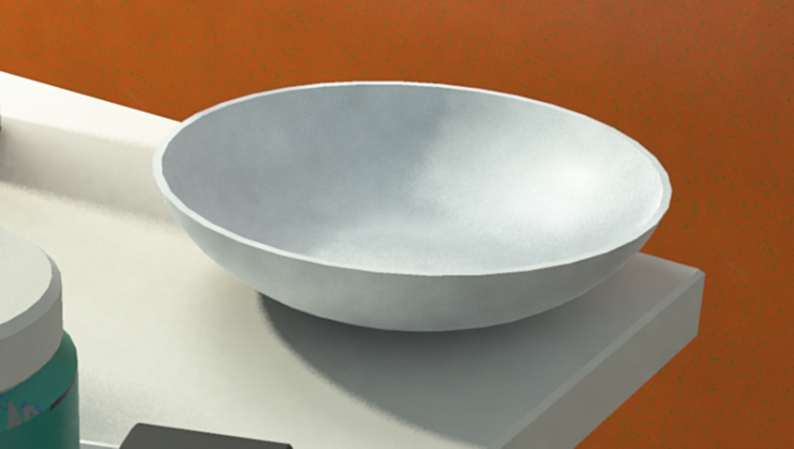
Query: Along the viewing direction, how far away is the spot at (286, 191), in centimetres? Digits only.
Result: 68.2
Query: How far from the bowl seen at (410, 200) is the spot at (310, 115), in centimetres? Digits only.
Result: 5.2
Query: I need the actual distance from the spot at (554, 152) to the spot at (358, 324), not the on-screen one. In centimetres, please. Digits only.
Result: 14.3
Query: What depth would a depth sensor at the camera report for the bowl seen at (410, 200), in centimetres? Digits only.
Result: 69.5
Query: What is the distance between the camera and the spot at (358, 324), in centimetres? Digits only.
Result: 58.4
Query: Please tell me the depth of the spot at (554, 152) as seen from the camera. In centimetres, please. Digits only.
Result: 69.0
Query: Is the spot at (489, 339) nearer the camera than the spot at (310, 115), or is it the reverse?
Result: spot at (489, 339)
